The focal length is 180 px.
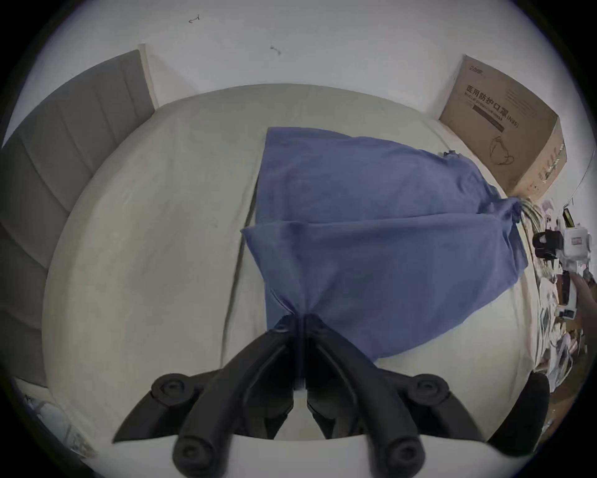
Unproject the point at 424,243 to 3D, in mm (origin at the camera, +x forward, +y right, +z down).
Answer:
(190, 161, 5)

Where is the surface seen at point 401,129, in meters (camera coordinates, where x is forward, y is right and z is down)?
(0.382, 0.290, -0.313)

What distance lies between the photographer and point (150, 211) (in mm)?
190

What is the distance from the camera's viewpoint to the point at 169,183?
0.712 feet

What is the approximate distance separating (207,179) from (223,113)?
0.289m

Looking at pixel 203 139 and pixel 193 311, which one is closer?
pixel 193 311

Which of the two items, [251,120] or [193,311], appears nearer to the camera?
[193,311]

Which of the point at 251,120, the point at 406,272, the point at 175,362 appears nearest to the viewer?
the point at 175,362

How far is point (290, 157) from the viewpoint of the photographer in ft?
0.815

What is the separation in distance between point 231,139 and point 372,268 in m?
0.314

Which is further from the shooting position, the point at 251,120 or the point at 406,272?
the point at 251,120

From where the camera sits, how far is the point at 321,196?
210mm

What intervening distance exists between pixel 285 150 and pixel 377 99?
2.161 feet

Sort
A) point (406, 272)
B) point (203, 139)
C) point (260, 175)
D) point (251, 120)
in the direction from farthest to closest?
point (251, 120)
point (203, 139)
point (260, 175)
point (406, 272)

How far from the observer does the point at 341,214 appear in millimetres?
197

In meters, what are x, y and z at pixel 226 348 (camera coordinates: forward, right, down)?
(0.124, -0.062, 0.092)

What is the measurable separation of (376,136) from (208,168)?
13.56 inches

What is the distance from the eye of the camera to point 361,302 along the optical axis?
15.8 centimetres

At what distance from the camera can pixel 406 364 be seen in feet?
0.427

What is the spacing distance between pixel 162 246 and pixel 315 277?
0.577 feet

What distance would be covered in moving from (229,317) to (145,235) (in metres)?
0.159

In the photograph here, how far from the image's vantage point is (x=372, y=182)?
0.232 metres

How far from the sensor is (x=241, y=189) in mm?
212
